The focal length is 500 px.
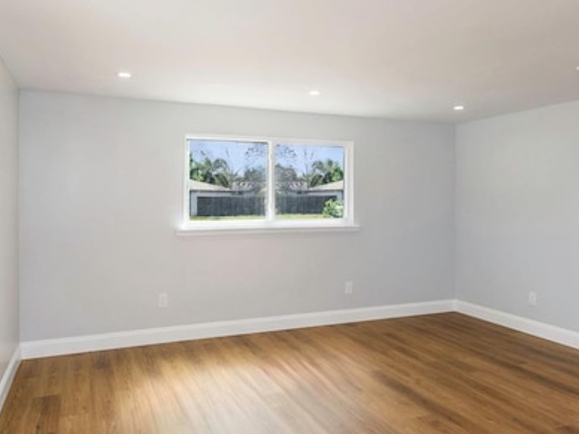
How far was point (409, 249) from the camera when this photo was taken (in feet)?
18.7

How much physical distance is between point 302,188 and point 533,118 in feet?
7.98

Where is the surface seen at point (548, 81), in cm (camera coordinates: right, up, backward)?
(197, 103, -371)

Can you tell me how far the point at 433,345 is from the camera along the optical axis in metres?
4.56

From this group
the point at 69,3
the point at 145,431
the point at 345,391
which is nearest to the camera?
the point at 69,3

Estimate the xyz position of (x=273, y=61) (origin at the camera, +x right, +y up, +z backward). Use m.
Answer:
(-0.10, 1.01, -3.23)

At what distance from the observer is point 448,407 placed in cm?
320

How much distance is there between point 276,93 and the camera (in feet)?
13.8

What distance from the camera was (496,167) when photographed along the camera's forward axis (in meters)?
5.33

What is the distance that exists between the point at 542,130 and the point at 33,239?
188 inches

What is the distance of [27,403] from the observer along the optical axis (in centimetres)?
333

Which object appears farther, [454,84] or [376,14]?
[454,84]

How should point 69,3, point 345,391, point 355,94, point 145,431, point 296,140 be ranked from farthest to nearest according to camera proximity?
point 296,140 > point 355,94 > point 345,391 > point 145,431 > point 69,3

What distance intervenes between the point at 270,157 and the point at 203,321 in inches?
69.5

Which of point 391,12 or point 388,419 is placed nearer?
point 391,12

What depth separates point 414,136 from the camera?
18.6 feet

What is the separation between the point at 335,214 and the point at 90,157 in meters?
2.54

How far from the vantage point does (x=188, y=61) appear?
128 inches

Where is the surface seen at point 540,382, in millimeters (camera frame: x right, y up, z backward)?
(1859, -1223, -3617)

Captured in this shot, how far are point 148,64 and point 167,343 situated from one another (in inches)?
100

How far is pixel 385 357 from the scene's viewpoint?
4.23 metres

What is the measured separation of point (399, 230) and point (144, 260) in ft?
9.18

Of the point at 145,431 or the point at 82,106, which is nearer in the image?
the point at 145,431
